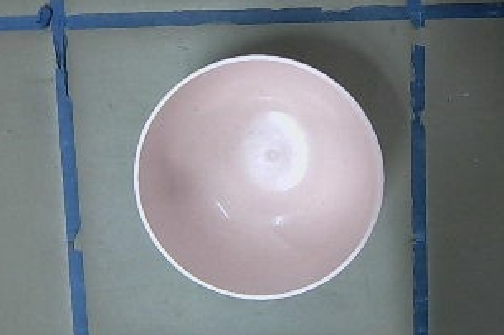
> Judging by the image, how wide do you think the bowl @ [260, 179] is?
About 15 centimetres.
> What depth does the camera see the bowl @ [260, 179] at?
52 centimetres.
